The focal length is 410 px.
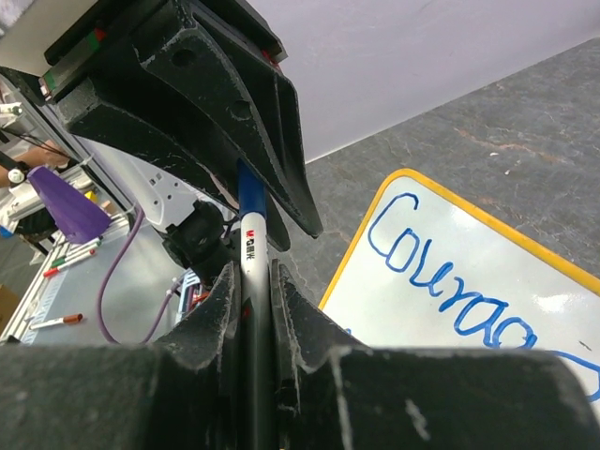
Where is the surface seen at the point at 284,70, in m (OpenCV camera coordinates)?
(-0.030, -0.286, 0.750)

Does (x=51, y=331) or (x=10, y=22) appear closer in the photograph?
(x=10, y=22)

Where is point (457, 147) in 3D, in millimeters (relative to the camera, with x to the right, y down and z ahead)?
(237, -117, 635)

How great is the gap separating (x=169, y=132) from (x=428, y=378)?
148mm

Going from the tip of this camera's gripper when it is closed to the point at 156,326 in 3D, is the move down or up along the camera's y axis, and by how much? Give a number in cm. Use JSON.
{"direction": "down", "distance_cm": 14.1}

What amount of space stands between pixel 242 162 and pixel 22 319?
0.842m

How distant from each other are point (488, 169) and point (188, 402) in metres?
0.600

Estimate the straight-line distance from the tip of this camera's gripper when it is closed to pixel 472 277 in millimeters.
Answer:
154

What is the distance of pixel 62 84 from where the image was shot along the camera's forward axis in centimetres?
13.3

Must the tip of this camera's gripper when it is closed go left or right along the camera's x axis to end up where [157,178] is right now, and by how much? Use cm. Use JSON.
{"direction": "left", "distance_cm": 16.0}

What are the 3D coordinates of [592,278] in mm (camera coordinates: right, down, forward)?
(135, 25, 200)

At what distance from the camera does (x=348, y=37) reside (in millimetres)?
725

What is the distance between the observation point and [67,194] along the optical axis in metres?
0.878

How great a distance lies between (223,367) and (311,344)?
17mm

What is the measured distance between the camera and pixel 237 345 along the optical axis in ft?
0.327

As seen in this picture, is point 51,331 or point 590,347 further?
point 51,331

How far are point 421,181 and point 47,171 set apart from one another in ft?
2.824

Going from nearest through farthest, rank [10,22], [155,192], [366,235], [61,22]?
[10,22]
[61,22]
[366,235]
[155,192]

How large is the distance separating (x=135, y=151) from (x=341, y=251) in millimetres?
439

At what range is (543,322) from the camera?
211 millimetres

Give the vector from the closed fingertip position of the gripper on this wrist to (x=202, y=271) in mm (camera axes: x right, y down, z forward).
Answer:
(-128, 50, 431)

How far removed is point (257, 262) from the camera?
141mm

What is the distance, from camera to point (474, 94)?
0.718m

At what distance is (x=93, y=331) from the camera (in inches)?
26.28

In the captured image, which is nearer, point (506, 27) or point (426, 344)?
point (426, 344)

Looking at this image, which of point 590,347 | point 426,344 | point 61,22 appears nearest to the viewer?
point 61,22

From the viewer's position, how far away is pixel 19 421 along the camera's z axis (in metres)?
0.028
